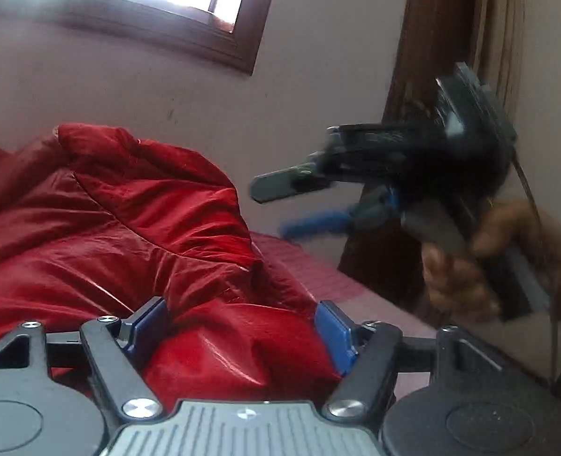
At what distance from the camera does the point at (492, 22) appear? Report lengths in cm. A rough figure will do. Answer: 113 cm
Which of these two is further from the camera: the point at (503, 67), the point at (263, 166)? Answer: the point at (503, 67)
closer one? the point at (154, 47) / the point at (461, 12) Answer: the point at (154, 47)
